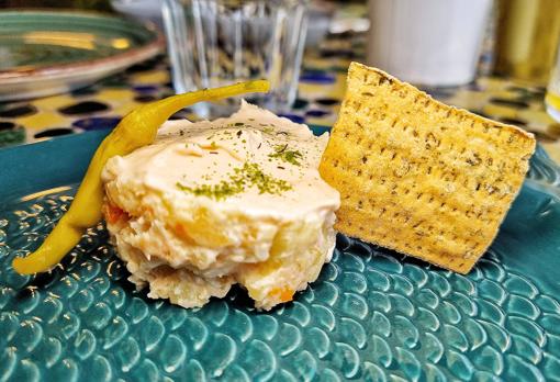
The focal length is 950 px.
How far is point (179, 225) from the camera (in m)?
0.286
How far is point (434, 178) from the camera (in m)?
0.313
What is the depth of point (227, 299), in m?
0.303
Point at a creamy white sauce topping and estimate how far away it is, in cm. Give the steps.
Location: (235, 165)
Edges: (112, 158), (336, 191)
Apparent span = sqrt((336 - 112)**2 + (191 - 158)**2) = 226 px
Physical span ~ 7.2 cm
Depth = focal length * physical span / apparent span = 950 * 7.2 / 226 = 30.3 cm
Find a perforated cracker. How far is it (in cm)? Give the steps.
Location: (421, 170)
Edges: (337, 122), (502, 218)
Apparent span = sqrt((502 - 337)**2 + (218 - 122)**2) = 191 px
Physical span ~ 6.3 cm
Depth = focal length * physical span / apparent span = 950 * 6.3 / 191 = 31.3 cm
